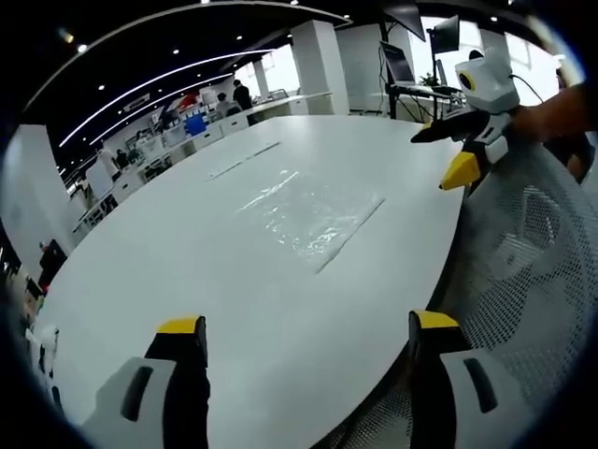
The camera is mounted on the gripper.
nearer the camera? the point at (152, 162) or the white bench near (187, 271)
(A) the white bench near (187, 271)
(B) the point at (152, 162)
A
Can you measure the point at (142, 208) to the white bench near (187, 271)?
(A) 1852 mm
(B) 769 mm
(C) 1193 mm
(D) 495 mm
D
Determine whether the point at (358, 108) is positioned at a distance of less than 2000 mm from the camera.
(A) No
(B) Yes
A
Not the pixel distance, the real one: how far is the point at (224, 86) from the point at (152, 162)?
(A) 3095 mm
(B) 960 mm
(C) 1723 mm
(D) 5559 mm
D
